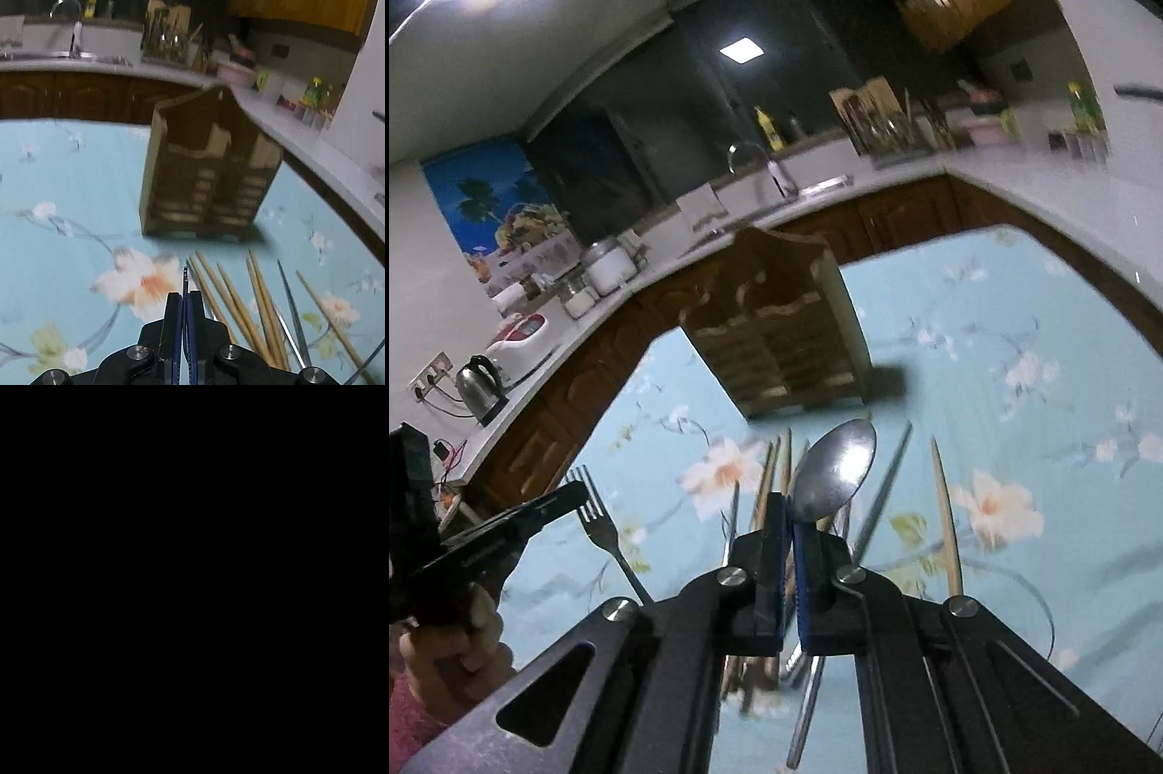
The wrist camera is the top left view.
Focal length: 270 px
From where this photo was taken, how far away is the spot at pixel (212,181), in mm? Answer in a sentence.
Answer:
From where the picture was taken, the spot at pixel (212,181) is about 303 mm away.
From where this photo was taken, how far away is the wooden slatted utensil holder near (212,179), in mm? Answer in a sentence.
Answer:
From where the picture was taken, the wooden slatted utensil holder near (212,179) is about 301 mm away.
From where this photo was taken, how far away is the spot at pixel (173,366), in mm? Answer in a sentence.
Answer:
From where the picture was taken, the spot at pixel (173,366) is about 71 mm away.
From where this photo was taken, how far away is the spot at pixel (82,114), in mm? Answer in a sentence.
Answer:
From where the picture was taken, the spot at pixel (82,114) is about 1210 mm away.
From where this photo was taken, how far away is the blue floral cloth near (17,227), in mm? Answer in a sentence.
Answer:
From where the picture was taken, the blue floral cloth near (17,227) is about 273 mm away.
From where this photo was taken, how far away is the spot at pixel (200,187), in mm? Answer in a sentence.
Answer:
From where the picture was taken, the spot at pixel (200,187) is about 304 mm away.
